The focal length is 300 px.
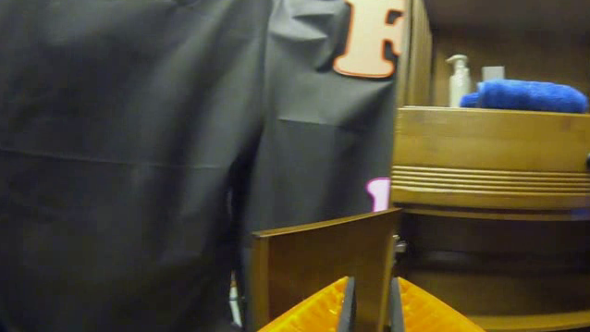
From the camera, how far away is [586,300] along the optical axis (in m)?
0.28

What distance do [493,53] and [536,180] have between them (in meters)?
0.55

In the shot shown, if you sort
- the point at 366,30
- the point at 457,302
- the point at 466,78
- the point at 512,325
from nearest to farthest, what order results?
the point at 512,325 < the point at 457,302 < the point at 466,78 < the point at 366,30

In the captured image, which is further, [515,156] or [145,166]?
[145,166]

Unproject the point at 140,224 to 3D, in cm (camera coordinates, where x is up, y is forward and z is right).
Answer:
(-12.1, 48.0, -29.0)

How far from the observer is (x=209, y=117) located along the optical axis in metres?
0.60

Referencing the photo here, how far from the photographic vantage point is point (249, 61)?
0.70 meters

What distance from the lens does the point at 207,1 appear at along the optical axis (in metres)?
0.59

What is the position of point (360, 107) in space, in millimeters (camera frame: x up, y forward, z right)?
(166, 714, 160)

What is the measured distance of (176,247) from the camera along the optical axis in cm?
54.7

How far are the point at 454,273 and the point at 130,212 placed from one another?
2.296 ft

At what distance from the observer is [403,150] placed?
35.9cm

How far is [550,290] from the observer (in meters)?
0.38

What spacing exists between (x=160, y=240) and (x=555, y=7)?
1027 mm

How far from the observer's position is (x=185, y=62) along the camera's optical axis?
1.822ft

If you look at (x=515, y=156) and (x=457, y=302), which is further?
(x=457, y=302)

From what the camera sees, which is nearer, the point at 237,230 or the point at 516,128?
the point at 516,128

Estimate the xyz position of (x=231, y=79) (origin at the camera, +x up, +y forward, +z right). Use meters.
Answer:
(0.219, 0.654, -0.156)

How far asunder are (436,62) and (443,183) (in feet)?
1.81

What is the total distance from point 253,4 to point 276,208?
0.63 meters

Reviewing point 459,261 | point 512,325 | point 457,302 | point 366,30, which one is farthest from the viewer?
point 366,30

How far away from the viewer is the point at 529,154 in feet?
0.89

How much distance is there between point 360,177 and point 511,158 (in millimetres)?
448
